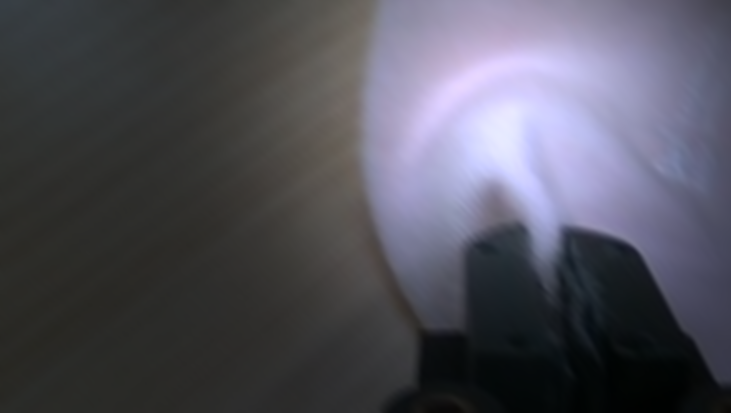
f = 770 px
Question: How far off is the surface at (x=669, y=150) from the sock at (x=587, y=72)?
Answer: 0.8 inches.

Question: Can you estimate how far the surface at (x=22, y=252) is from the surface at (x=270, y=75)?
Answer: 2.1 inches.

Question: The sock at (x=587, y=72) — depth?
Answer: 5.2 inches.

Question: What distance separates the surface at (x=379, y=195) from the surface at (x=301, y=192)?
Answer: 0.7 inches.

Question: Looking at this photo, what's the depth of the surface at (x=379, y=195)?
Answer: 4.8 inches.

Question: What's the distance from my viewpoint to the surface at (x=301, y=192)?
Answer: 5.3 inches.

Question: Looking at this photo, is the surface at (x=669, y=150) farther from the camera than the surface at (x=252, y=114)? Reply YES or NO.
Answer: NO.

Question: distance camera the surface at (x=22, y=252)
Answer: 5.2 inches.

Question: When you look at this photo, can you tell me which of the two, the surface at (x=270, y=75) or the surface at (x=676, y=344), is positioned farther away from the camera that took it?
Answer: The surface at (x=270, y=75).

